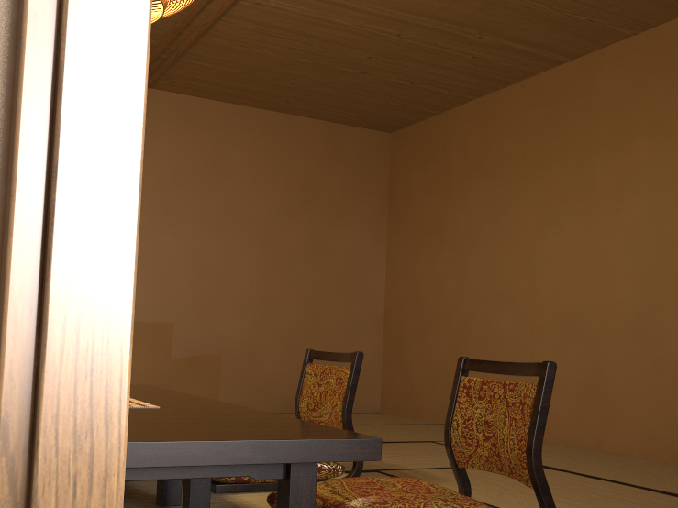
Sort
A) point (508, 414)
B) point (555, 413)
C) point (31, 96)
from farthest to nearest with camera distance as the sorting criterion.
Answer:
point (555, 413)
point (508, 414)
point (31, 96)

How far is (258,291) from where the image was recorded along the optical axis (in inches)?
262

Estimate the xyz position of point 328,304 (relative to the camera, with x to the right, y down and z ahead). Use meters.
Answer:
(-0.09, 0.44, 6.95)

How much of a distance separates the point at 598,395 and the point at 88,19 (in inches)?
199

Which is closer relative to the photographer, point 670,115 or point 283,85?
point 670,115

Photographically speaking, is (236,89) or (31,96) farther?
(236,89)

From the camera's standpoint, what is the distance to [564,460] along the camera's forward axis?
14.3 feet

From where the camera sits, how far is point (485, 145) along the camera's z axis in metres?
6.15

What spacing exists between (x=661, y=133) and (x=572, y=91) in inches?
33.1

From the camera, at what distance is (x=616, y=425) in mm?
4772

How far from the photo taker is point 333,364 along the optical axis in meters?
6.92

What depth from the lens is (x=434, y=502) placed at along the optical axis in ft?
7.04

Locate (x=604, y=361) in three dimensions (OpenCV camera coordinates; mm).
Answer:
(1601, 652, 4908)

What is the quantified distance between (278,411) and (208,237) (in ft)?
5.03

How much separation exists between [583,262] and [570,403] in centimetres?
89

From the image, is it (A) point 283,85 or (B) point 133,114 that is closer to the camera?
(B) point 133,114

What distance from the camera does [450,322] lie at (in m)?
6.32

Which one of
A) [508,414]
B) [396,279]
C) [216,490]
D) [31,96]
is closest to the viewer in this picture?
[31,96]

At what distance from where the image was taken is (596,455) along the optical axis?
4.68 meters

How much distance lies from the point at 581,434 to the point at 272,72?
10.6 feet

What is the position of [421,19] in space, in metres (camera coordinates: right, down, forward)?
(0.48, -1.37, 4.87)

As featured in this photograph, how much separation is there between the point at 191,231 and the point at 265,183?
0.77 meters

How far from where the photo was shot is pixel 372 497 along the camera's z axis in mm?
2159
